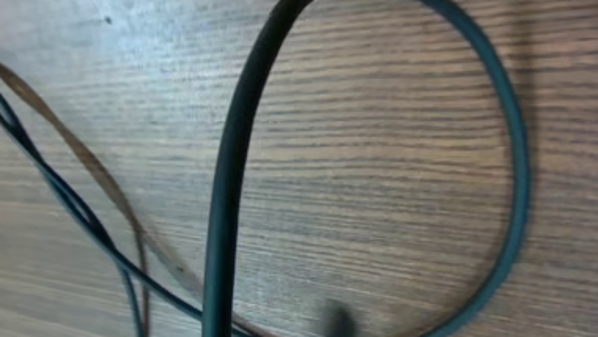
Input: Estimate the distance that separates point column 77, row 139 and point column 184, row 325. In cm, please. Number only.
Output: 9.3
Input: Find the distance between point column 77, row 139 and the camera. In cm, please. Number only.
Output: 21.0
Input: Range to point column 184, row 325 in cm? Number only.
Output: 21.0
